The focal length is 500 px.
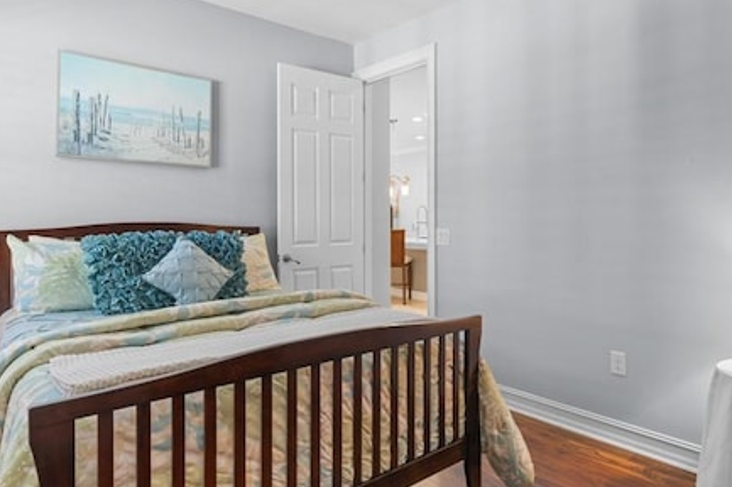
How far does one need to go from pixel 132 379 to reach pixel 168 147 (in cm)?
229

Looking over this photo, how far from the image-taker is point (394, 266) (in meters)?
7.29

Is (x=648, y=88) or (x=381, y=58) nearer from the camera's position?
(x=648, y=88)

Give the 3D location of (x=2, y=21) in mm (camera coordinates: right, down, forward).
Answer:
(-1973, -1214, 2751)

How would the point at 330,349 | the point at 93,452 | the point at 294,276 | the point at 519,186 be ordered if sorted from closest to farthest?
the point at 93,452
the point at 330,349
the point at 519,186
the point at 294,276

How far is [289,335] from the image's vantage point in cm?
180

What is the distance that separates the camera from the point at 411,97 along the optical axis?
19.6 feet

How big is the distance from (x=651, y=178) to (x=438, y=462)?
1.71 meters

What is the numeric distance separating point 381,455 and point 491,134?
7.01ft

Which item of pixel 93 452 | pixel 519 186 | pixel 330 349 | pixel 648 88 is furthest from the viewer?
pixel 519 186

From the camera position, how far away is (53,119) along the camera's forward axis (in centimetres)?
293

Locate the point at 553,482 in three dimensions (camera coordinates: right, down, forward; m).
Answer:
(0.84, 1.06, 2.27)

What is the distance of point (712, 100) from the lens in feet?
7.27

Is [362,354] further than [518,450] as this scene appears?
No

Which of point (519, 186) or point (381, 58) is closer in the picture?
point (519, 186)

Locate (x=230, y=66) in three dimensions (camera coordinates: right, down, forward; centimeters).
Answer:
(-97, -128, 360)

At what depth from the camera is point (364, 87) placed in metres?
4.16

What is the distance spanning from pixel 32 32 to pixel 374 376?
274 cm

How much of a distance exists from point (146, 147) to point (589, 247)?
9.04 ft

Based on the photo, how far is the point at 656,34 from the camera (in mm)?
2397

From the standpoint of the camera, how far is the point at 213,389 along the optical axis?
138cm

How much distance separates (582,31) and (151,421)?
276 cm

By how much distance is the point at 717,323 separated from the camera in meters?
2.25
